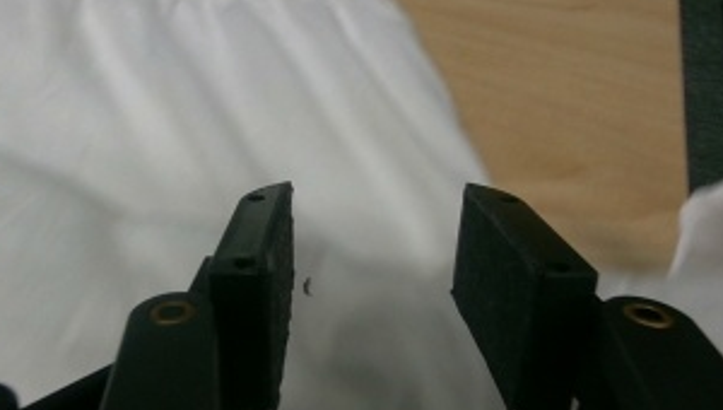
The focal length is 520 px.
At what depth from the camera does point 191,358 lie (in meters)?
0.06

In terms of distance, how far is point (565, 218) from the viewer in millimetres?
203

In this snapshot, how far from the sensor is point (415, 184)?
0.20 metres

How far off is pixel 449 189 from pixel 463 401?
3.03 inches

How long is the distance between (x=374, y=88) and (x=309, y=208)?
6.5 cm

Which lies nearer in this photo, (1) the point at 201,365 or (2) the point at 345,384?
(1) the point at 201,365

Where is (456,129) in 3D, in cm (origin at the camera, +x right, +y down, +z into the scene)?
(3.8, -3.1, 21.7)

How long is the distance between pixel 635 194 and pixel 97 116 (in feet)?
0.70

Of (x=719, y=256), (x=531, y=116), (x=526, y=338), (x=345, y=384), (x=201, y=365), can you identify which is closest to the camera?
(x=201, y=365)

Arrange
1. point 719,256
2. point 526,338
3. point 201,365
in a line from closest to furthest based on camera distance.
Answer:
point 201,365 → point 526,338 → point 719,256

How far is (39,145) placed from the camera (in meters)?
0.19

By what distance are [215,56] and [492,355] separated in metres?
0.18

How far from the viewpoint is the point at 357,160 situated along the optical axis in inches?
7.97

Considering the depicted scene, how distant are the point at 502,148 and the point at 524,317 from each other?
14.4cm

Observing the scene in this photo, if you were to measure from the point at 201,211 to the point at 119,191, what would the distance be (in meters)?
0.03

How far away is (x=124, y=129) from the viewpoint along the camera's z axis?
195mm

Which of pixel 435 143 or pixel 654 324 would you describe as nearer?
pixel 654 324

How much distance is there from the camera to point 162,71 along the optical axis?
0.691 feet

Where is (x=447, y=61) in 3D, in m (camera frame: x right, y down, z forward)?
(0.037, -0.063, 0.235)

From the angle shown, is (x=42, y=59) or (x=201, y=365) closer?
(x=201, y=365)

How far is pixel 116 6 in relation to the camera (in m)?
0.23

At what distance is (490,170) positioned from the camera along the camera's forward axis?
20.9 cm

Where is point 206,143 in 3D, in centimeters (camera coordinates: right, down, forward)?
(-6.0, -2.4, 19.7)
